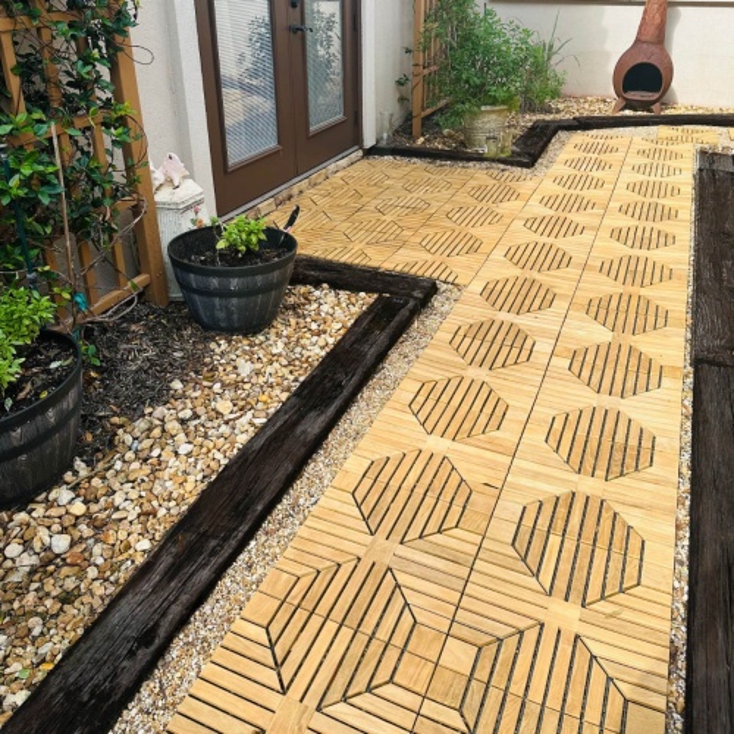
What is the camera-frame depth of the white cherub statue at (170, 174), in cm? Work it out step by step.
Edge pixels: (150, 172), (189, 172)
Physical size parallel to the image plane: about 16.9 cm
Size in pixels = 189 - 150 = 39 px
Focal length: about 700 px
Depth = focal length * physical size / size in pixels = 700 * 16.9 / 39 = 303.3 cm
